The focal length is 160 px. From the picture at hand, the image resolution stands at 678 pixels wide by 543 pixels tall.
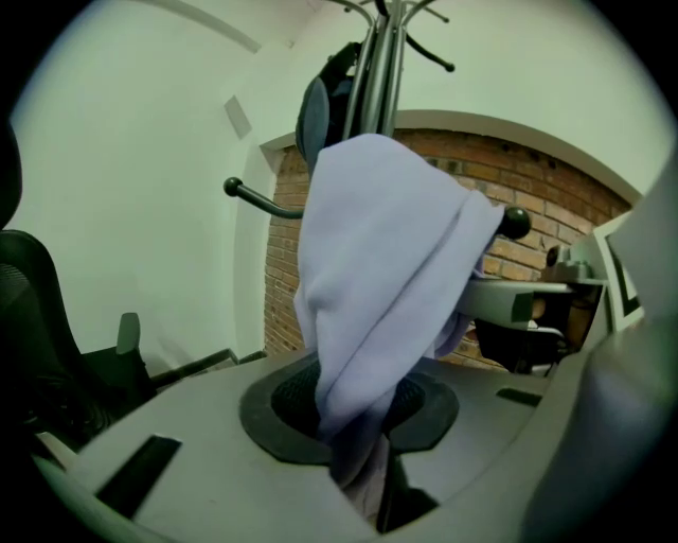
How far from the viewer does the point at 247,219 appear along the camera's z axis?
75.3cm

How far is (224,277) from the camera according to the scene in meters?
0.807

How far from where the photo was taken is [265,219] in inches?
32.74

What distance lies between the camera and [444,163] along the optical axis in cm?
41.3

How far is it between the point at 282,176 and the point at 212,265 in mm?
630

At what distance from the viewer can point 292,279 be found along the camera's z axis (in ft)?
2.596

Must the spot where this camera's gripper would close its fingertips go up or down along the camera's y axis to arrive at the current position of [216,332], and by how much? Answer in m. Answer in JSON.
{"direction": "down", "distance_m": 0.344}

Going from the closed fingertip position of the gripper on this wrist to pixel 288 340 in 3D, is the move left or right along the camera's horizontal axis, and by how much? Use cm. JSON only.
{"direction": "left", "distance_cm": 31.0}

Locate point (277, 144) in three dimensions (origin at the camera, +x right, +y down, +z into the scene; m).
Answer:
(-0.323, -0.642, 0.662)

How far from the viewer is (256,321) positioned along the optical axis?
94.2 centimetres

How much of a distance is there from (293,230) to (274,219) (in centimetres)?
17.2

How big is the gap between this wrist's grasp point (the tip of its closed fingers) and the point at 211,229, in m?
0.950

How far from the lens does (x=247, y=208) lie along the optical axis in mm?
737

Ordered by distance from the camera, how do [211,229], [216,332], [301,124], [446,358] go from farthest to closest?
[216,332] > [211,229] > [446,358] > [301,124]

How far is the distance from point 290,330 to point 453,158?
1.059 metres

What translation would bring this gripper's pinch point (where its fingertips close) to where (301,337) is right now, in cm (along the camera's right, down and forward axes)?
(-21.6, 30.9, 69.7)

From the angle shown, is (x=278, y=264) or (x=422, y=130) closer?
(x=422, y=130)

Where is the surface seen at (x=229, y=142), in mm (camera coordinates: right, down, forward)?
(-598, -691, 621)

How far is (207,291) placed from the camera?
2.463 feet

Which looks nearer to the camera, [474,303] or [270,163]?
[474,303]

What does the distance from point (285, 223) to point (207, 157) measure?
0.555 metres

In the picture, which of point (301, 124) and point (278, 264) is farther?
point (278, 264)

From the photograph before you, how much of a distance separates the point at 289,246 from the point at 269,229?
0.198 m

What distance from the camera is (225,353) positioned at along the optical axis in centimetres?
90.2

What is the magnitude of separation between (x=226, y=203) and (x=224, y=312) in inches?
25.68

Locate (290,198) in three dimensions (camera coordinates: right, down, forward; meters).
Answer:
(-0.254, -0.368, 0.763)

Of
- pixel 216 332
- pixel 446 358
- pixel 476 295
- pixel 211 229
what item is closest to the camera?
pixel 476 295
